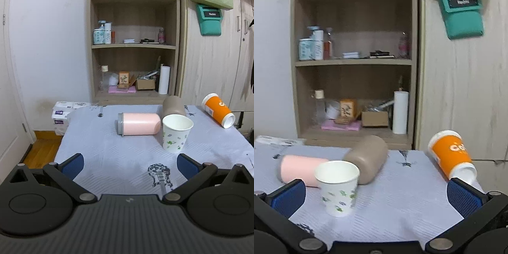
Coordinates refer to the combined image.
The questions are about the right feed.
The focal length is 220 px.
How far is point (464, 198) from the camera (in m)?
0.108
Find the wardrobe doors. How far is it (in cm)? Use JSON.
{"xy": [496, 91], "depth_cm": 70.9}
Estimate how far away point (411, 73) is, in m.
0.786
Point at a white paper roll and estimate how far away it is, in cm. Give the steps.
Pixel: (400, 112)
Edges: (398, 134), (401, 89)
Apparent size = sqrt((401 - 398)^2 + (134 - 89)^2) = 45 px
Physical size: about 19.3 cm
Distance from the camera = focal length * physical size / apparent size = 220 * 19.3 / 45 = 94.4 cm
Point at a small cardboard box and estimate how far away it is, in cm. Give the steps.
Pixel: (375, 118)
Edges: (361, 119), (388, 119)
Apparent size = 388 - 361 = 27 px
Physical size: about 11.9 cm
Distance from the camera = focal length * physical size / apparent size = 220 * 11.9 / 27 = 97.0 cm
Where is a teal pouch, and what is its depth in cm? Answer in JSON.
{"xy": [462, 15], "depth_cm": 60.3}
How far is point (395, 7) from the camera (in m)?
0.931
